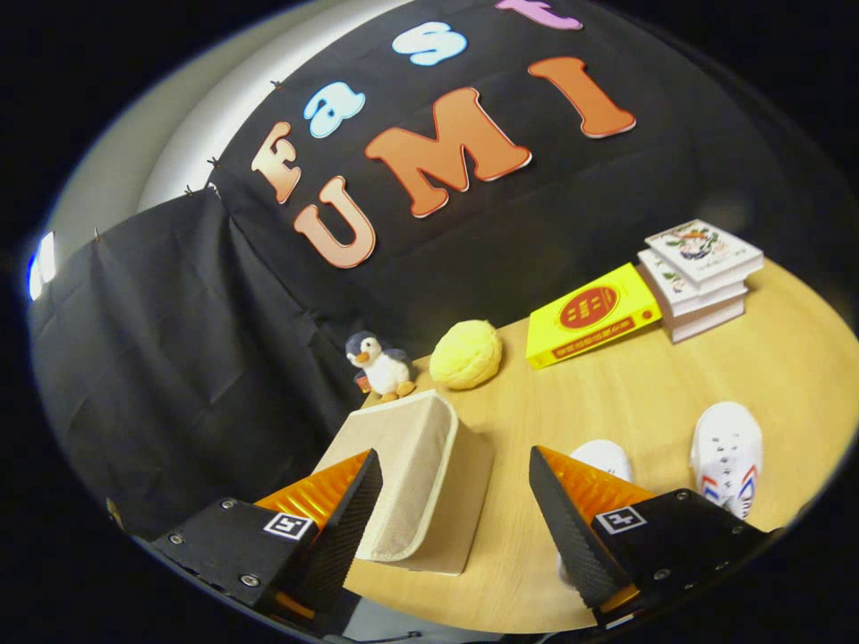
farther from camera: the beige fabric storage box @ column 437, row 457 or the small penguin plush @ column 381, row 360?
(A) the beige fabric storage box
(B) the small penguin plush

(B) the small penguin plush

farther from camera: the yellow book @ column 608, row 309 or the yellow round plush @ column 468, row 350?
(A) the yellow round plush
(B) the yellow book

(A) the yellow round plush

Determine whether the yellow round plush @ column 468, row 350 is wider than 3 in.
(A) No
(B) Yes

(B) Yes

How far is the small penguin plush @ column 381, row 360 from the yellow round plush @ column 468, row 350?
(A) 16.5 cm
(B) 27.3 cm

(B) 27.3 cm

